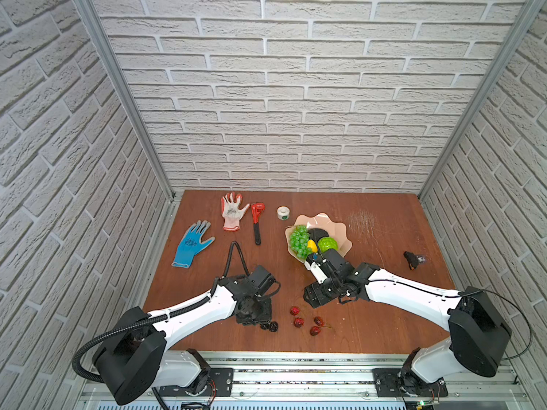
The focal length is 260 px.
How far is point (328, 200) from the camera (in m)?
1.252
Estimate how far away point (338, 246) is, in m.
1.019
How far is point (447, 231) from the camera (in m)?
1.109
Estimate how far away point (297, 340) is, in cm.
83.5
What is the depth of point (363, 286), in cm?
59.6
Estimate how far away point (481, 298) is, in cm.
46.4
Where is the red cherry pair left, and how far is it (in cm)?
(294, 311), 87.3 cm
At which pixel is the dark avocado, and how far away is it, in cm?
(316, 234), 103.1 cm
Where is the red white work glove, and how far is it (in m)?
(232, 211), 1.161 m
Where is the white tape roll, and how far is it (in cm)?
(283, 212), 114.9 cm
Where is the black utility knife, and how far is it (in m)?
(413, 260), 1.015 m
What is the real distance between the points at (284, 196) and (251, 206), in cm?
17.1
